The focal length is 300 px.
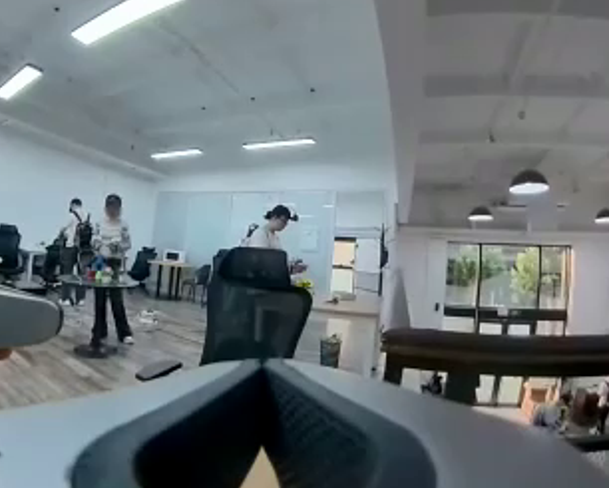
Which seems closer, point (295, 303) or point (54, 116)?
point (295, 303)

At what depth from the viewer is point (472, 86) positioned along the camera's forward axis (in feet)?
11.657

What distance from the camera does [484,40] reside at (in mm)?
2778

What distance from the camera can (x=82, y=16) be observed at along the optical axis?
2354 mm

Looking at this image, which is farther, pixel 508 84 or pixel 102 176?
pixel 102 176

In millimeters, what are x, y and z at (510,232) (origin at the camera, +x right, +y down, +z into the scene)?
(4683, -197, 6273)

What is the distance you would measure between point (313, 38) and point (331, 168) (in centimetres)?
256.9

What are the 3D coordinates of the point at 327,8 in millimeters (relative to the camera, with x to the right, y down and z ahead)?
(302, -2436, 2623)

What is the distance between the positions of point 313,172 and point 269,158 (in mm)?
925

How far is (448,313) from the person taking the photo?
7077 mm

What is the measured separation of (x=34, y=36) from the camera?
245.3 centimetres

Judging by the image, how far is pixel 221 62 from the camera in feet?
11.760

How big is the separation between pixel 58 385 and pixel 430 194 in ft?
23.725

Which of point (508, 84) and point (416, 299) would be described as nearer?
point (508, 84)

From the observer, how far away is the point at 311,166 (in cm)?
552.0

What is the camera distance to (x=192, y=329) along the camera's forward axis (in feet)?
12.630

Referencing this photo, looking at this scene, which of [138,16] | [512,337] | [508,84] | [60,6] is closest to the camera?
[512,337]

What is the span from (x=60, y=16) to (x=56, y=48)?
2.560ft

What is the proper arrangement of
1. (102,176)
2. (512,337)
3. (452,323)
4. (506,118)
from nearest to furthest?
(512,337) < (506,118) < (102,176) < (452,323)

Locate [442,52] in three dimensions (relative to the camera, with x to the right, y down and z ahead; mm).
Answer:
(1733, -2253, 3109)

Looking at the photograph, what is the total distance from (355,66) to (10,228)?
5.934 m

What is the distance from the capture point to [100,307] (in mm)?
2684

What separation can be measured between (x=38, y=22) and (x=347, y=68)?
4.098 metres
